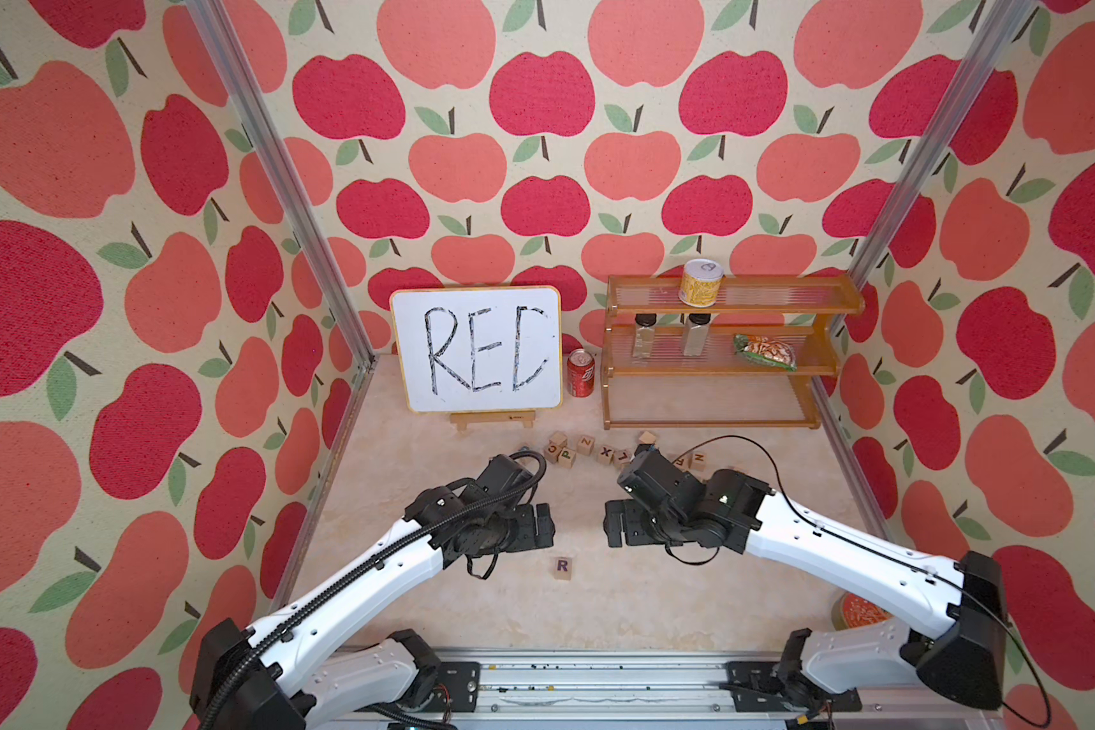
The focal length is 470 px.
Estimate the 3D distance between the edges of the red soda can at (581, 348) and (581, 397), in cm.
12.2
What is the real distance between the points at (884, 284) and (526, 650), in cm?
102.6
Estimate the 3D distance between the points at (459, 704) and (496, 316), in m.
0.69
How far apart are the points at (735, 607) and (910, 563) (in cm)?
45.5
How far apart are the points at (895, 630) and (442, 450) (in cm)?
84.1
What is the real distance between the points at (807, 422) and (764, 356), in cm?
24.4
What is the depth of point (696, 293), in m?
0.89
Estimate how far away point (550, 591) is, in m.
0.86
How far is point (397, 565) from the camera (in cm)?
48.4
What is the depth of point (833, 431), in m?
1.12
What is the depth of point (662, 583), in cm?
86.2
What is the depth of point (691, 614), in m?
0.83
